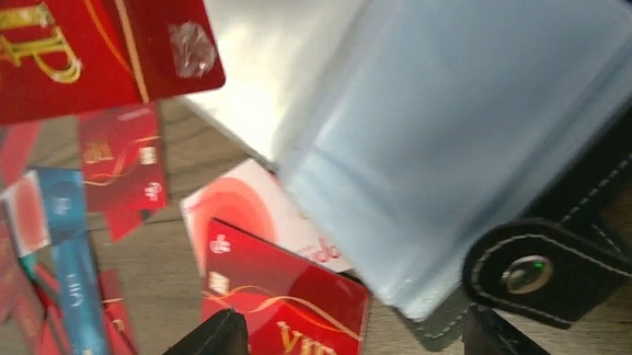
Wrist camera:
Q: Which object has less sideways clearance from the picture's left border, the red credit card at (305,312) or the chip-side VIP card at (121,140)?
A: the chip-side VIP card
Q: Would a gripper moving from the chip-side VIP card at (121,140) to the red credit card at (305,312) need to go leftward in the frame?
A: no
